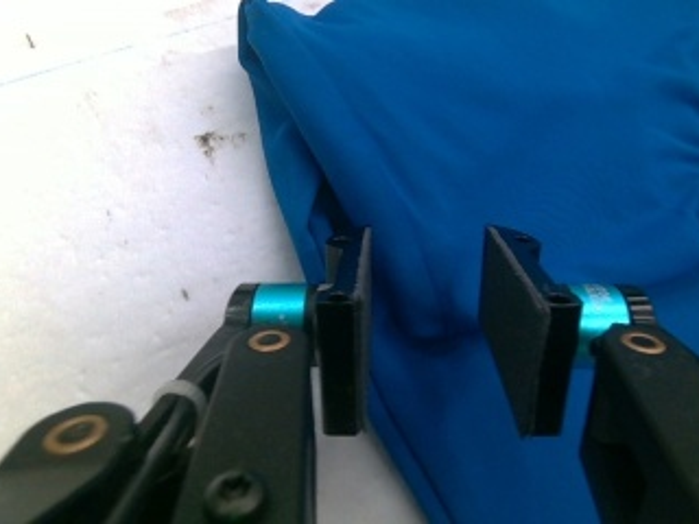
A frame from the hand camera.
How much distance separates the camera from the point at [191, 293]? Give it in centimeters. It's roughly 11 centimeters from the lens.
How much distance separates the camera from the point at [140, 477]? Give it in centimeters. It's roughly 6 centimeters from the lens.
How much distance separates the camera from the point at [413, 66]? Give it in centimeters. It's roughly 13 centimeters from the lens.
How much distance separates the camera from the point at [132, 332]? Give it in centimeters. It's roughly 11 centimeters from the lens.
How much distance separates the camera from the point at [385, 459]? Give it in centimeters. It's roughly 10 centimeters from the lens.
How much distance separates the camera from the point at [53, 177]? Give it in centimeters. It's roughly 12 centimeters from the lens.
